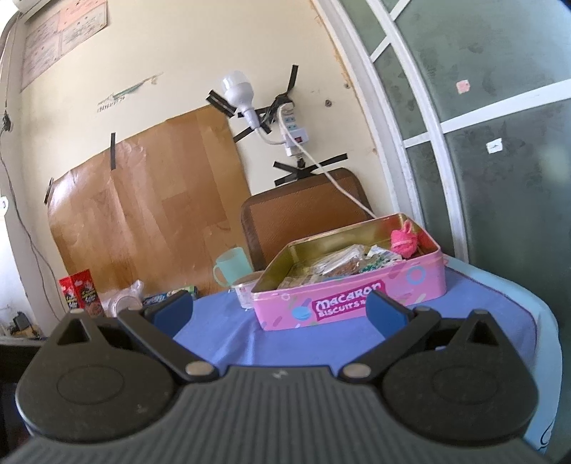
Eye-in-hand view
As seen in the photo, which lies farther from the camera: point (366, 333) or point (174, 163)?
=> point (174, 163)
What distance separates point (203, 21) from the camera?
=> 68.5 cm
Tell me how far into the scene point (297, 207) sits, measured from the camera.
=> 73.3 cm
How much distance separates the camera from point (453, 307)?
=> 28.2 cm
